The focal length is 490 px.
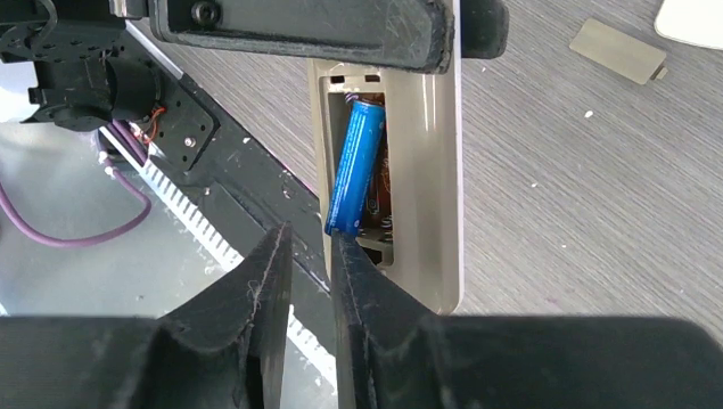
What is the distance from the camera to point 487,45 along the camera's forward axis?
13.3cm

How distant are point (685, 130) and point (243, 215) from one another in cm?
36.5

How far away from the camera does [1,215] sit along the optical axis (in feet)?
2.113

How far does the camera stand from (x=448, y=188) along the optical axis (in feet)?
0.452

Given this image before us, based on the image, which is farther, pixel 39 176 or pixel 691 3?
pixel 39 176

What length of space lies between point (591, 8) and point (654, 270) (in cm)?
18.7

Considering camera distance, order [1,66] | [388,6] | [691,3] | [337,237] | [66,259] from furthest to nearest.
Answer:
[66,259] > [1,66] > [691,3] > [337,237] > [388,6]

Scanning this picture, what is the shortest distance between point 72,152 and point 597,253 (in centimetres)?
56.8

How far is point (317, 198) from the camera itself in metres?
0.453

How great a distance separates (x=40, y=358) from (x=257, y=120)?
0.450 m

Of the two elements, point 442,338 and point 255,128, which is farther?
point 255,128

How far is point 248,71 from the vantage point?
0.461 m

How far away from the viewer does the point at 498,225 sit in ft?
1.292

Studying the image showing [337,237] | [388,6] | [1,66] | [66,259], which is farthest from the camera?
[66,259]

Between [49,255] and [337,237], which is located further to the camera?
[49,255]

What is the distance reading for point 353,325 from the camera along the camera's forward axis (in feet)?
0.261

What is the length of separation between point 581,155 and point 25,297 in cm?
70.1

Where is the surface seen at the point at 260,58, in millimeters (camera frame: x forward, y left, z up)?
(454, 96, 138)

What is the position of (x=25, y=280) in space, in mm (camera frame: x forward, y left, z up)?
(640, 462, -106)

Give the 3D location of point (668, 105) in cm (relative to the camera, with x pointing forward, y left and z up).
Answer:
(34.0, -20.3, 6.6)

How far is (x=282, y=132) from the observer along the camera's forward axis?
1.493 ft

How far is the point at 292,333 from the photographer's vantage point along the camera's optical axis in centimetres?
47.9

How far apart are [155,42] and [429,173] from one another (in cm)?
46.5
